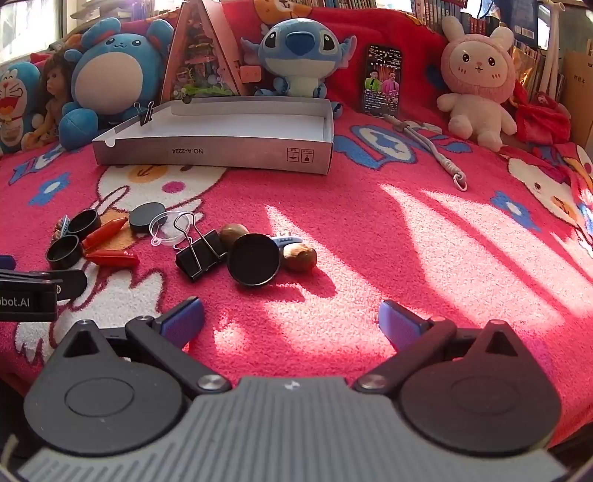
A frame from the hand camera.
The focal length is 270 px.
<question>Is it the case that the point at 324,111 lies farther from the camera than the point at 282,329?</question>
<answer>Yes</answer>
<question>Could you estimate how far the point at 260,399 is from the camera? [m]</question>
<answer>Approximately 0.051 meters</answer>
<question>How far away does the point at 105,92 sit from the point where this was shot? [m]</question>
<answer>Approximately 0.373 meters</answer>
